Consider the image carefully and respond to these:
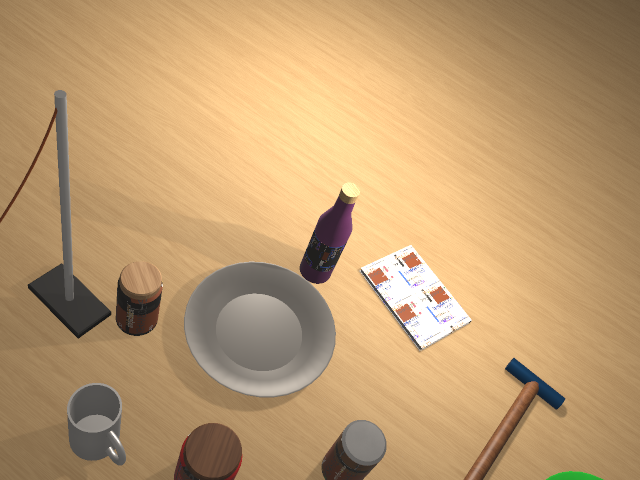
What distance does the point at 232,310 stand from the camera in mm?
1200

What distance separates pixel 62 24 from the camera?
1511 millimetres

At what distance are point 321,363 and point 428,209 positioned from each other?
1.500 feet

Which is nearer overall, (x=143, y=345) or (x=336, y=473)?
(x=336, y=473)

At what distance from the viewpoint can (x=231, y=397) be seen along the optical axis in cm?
111.2

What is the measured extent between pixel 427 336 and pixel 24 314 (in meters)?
0.67

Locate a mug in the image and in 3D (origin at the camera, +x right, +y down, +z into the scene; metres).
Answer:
[95, 415], at (-0.329, 0.257, 1.038)

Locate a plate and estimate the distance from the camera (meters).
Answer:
(259, 329), 1.192 meters

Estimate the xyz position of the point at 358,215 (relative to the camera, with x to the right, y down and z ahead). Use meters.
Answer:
(0.076, -0.049, 1.404)

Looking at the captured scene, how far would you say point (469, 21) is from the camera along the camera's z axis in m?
1.92

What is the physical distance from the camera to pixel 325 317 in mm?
1220

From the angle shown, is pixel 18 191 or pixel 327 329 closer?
pixel 18 191

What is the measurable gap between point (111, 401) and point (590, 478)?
30.47 inches

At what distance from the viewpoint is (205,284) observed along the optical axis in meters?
1.20

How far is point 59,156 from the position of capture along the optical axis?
0.86 meters

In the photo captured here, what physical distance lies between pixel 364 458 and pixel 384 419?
0.18 metres

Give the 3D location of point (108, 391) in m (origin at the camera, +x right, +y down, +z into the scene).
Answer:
(-0.290, 0.208, 0.970)

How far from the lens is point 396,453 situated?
1127 millimetres
